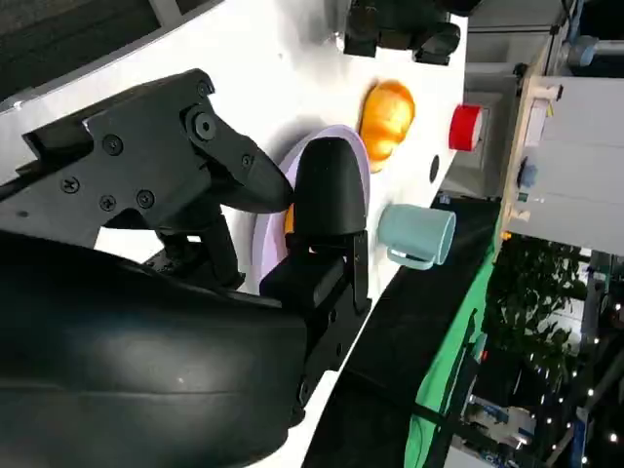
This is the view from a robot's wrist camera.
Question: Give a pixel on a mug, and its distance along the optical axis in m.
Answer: 416,234, 0.535 metres

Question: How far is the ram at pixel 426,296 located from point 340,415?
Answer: ram not visible

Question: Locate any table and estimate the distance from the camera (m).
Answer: 429,109, 0.636 metres

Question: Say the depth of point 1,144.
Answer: 0.149 metres

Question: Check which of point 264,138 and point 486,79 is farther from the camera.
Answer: point 486,79

